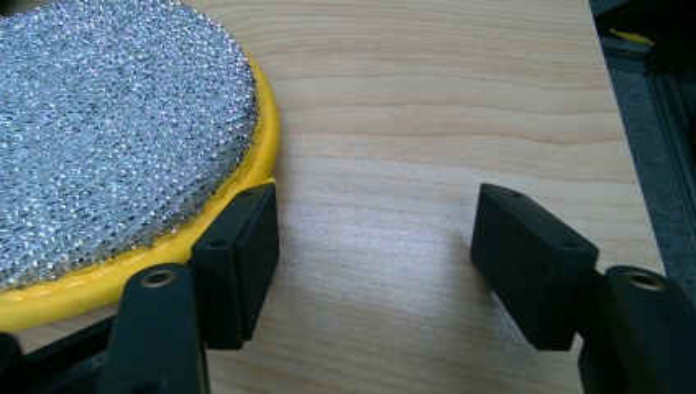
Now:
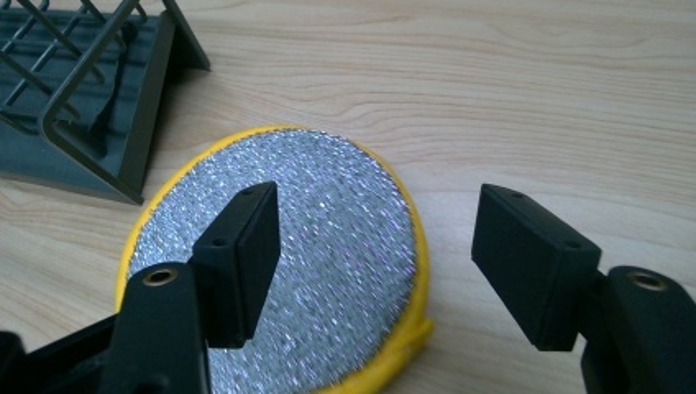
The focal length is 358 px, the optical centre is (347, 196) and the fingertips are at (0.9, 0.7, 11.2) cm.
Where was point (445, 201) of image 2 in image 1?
[306, 86]
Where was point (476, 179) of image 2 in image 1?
[342, 64]
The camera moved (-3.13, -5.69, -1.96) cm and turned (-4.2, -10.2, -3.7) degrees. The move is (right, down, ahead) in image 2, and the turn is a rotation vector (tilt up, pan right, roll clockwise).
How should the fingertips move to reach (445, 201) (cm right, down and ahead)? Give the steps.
Match in image 1: (306, 86)
Lens distortion: small
Corrected for the turn = (306, 86) rotated by (4.2, 10.2, 3.7) degrees = (378, 56)
Parallax in y = 56 - 201 = -145 px
Pixels from centre = 56 - 196 = -140 px
Depth = (focal length * move down - pixels from centre * move ahead) / parallax = (358 * (-5.69) - (-140) * (-1.96)) / (-145) = (-2037.02 - 274.4) / (-145) = -2311.42 / (-145) = 15.9 cm
Right of the camera = (x - centre x) * depth / focal length = (445 - 347) * 15.9 / 358 = 4.4 cm
Down from the camera = (y - centre y) * depth / focal length = (201 - 196) * 15.9 / 358 = 0.2 cm
Offset = (right, down, depth) - fingertips = (4.4, 0.2, 15.9) - (0.9, 0.7, 11.2) = (3.5, -0.5, 4.7) cm
Between the fingers? no
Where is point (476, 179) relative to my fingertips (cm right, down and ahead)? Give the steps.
Match in image 1: (342, 64)
Lens distortion: small
Corrected for the turn = (342, 64) rotated by (4.2, 10.2, 3.7) degrees = (417, 33)
Parallax in y = 33 - 179 = -146 px
Pixels from centre = 33 - 196 = -163 px
Depth = (focal length * move down - pixels from centre * move ahead) / parallax = (358 * (-5.69) - (-163) * (-1.96)) / (-146) = (-2037.02 - 319.48) / (-146) = -2356.5 / (-146) = 16.1 cm
Right of the camera = (x - centre x) * depth / focal length = (476 - 347) * 16.1 / 358 = 5.8 cm
Down from the camera = (y - centre y) * depth / focal length = (179 - 196) * 16.1 / 358 = -0.8 cm
Offset = (right, down, depth) - fingertips = (5.8, -0.8, 16.1) - (0.9, 0.7, 11.2) = (4.9, -1.5, 4.9) cm
Between the fingers? no
